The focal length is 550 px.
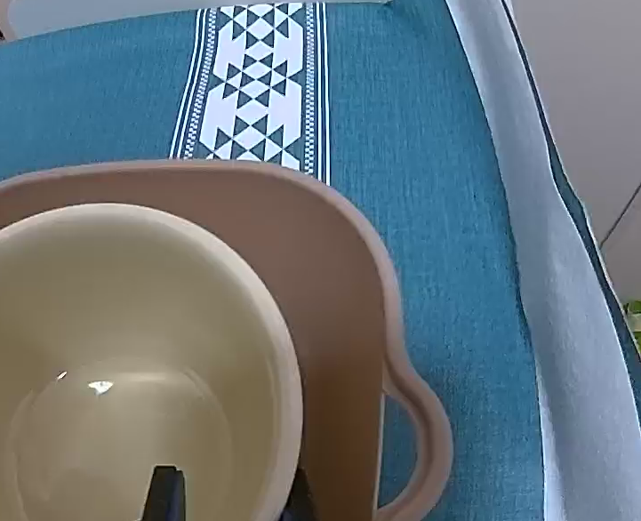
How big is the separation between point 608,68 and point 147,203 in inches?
17.85

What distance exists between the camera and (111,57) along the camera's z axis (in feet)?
0.885

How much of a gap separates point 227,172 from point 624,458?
13.0 centimetres

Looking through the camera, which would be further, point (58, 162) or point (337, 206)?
point (58, 162)

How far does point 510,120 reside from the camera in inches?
7.37

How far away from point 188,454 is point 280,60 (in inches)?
7.75

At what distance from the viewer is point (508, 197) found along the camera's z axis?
0.197 m

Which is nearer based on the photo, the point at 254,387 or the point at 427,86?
the point at 254,387

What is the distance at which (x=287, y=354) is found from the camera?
11.2 cm

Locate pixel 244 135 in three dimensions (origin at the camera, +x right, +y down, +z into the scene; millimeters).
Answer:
(-32, -55, 233)

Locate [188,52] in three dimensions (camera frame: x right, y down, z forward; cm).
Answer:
(-6.4, -11.1, 26.7)

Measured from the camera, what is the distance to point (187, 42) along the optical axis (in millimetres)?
271

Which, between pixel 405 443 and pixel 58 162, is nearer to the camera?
pixel 405 443

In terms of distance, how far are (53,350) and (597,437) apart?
0.160 m

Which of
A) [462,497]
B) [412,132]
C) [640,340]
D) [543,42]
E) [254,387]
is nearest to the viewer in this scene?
[254,387]

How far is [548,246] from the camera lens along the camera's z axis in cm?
15.8

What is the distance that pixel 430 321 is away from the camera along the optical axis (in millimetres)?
183

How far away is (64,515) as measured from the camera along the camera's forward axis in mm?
131

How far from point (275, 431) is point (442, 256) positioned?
0.112 metres

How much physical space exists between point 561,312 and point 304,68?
168 mm

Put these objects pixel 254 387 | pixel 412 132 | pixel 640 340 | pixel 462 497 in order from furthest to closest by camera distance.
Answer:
1. pixel 640 340
2. pixel 412 132
3. pixel 462 497
4. pixel 254 387

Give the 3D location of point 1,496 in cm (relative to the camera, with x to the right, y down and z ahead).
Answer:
(-9.1, 6.7, 12.7)

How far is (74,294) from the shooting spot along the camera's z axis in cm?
14.0
